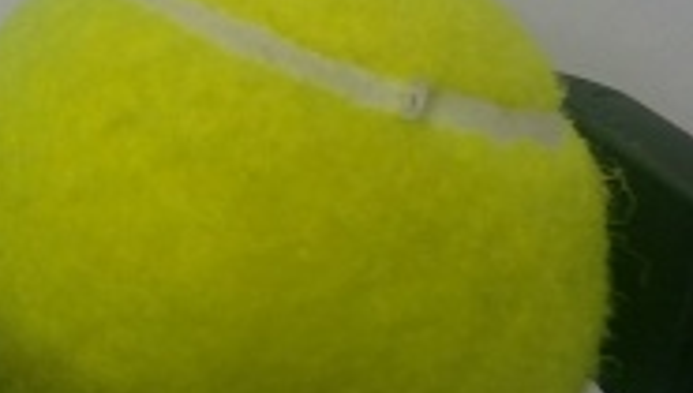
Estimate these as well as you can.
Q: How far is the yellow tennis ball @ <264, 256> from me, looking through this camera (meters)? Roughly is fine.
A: It's roughly 0.06 m from the lens.
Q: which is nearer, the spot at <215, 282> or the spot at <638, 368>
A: It looks like the spot at <215, 282> is nearer.
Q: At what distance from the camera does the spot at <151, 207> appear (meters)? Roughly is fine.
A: I'd estimate 0.06 m.
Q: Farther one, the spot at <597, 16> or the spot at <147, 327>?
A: I think the spot at <597, 16>.
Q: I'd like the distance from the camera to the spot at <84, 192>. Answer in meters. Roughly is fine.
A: 0.06 m from the camera.
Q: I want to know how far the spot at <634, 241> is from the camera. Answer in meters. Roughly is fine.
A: Roughly 0.09 m from the viewpoint.
